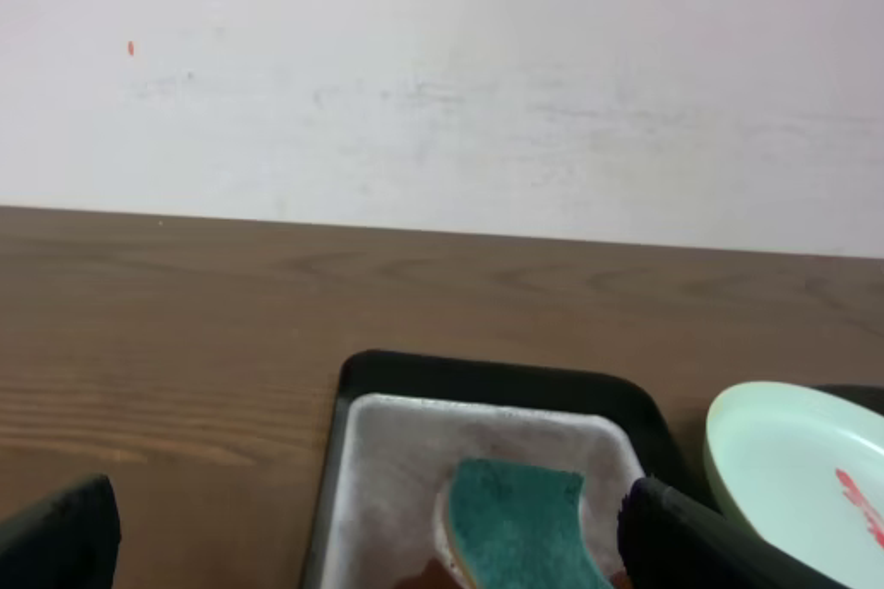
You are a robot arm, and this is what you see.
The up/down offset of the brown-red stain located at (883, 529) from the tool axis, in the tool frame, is 159 mm down.
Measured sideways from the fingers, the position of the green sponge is 73 mm to the right.
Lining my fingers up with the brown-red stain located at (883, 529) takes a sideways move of 269 mm to the right.
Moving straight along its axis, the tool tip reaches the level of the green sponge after 141 mm.
